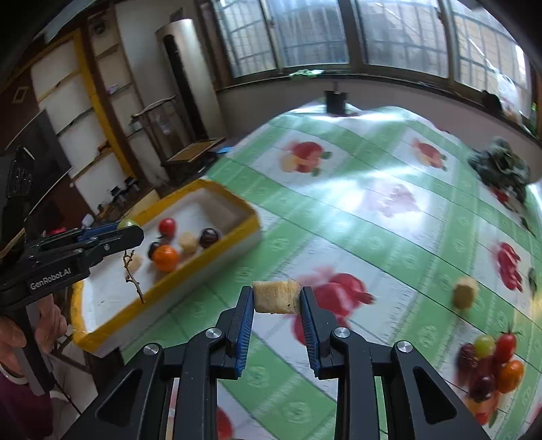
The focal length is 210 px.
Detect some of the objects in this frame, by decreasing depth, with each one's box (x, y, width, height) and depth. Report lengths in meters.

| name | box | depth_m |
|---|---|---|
| red cherry tomato | [158, 218, 18, 20] | 0.288 |
| dark red grape | [199, 228, 20, 21] | 0.262 |
| orange fruit | [152, 245, 27, 27] | 0.242 |
| white yellow box | [70, 179, 192, 178] | 0.220 |

